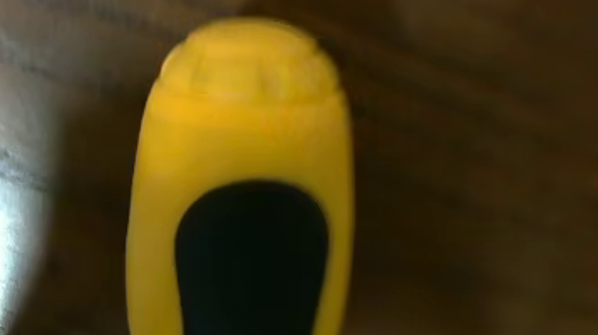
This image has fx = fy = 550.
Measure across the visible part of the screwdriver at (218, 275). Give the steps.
Real size ≈ 2.9 cm
Edge pixels: (126, 271), (347, 282)
Apparent size = √((347 − 126)² + (282 − 271)²) = 221 px
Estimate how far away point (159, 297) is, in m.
0.07
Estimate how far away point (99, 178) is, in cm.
8.8
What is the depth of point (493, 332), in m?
0.10
